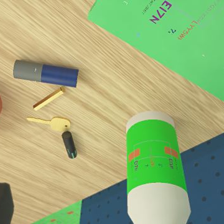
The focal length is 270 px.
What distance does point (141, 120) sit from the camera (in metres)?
0.342

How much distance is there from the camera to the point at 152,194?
269 millimetres

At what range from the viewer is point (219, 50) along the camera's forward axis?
273 millimetres

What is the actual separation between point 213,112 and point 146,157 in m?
0.113

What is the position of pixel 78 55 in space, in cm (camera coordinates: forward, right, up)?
(28.9, -3.6, 6.2)

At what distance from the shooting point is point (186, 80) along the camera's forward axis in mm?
312

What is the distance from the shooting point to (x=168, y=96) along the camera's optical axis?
1.082ft

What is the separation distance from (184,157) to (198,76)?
504 millimetres

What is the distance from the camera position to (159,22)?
0.824ft

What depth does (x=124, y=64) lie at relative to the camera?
297mm

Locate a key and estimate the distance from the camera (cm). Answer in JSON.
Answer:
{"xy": [55, 122], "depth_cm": 36.6}

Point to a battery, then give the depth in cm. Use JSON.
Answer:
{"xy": [45, 73], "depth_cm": 28.4}

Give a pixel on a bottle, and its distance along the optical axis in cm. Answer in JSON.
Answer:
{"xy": [155, 171], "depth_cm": 28.6}

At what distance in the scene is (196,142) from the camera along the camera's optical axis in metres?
0.394

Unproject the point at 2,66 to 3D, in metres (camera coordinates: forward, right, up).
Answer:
(0.302, -0.127, 0.053)

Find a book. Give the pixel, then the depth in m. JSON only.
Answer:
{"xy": [207, 40], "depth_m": 0.264}
